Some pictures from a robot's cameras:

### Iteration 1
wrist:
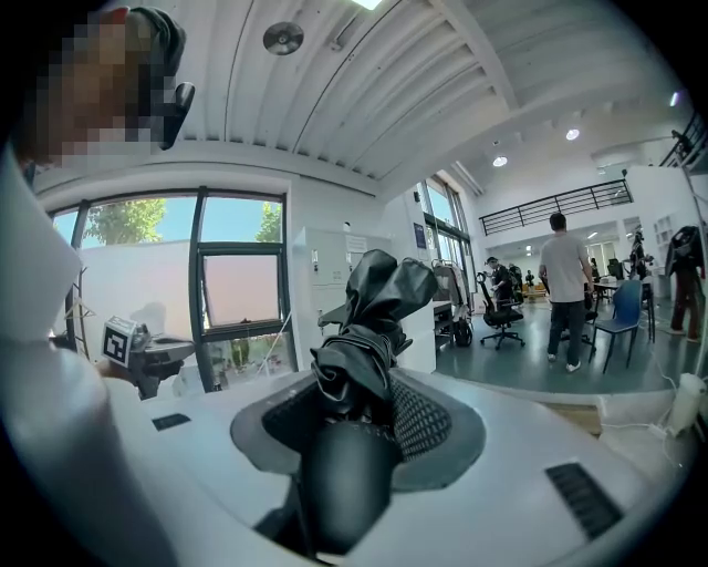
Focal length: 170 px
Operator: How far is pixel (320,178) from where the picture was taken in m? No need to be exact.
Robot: 1.8 m
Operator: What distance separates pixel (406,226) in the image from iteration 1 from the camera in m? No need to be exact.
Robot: 2.7 m

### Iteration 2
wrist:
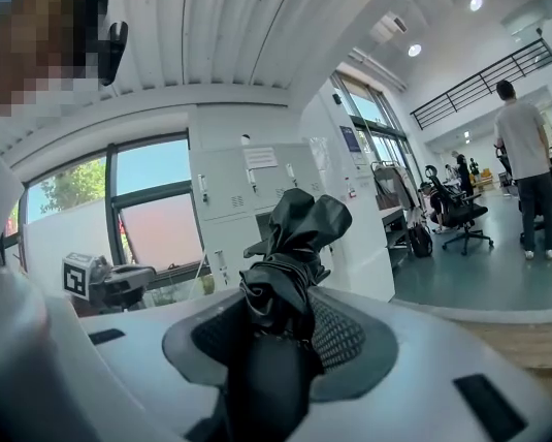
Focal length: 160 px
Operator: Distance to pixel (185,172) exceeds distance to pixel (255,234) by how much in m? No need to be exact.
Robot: 0.6 m
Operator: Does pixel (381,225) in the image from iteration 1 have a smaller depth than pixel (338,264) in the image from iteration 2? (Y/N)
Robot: N
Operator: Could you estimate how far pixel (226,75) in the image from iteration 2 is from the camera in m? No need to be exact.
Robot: 1.3 m

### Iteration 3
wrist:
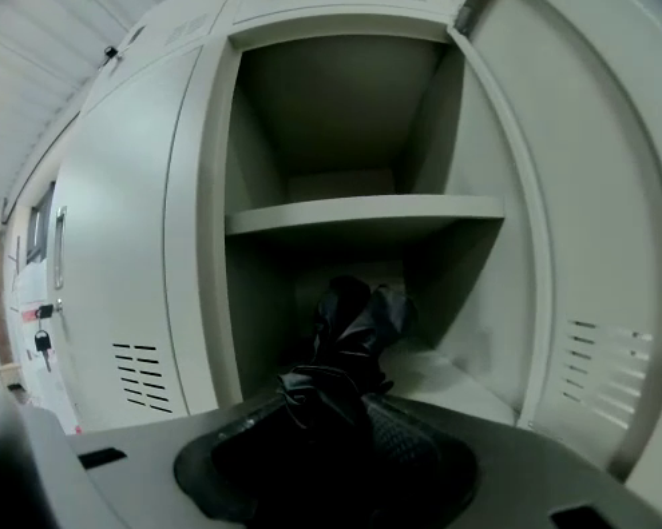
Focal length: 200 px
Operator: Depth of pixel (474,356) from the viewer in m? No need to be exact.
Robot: 0.2 m
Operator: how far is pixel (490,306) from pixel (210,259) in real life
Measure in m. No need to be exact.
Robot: 0.3 m
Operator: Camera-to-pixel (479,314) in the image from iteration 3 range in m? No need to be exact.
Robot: 0.2 m
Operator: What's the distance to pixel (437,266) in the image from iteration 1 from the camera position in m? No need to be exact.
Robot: 3.0 m
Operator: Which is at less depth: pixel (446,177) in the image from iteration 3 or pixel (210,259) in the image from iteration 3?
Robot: pixel (210,259) in the image from iteration 3
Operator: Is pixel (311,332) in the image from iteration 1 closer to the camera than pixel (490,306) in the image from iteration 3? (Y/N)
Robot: N
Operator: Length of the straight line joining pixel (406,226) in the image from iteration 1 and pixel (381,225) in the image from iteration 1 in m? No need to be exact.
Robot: 0.6 m
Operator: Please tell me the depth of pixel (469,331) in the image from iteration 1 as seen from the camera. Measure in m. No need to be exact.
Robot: 2.5 m
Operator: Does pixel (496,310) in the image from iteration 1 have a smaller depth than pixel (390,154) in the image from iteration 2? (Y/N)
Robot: Y
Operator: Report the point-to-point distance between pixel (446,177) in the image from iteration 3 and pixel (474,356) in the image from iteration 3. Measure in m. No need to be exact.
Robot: 0.3 m
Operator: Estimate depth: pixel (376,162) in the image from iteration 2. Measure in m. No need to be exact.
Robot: 2.3 m
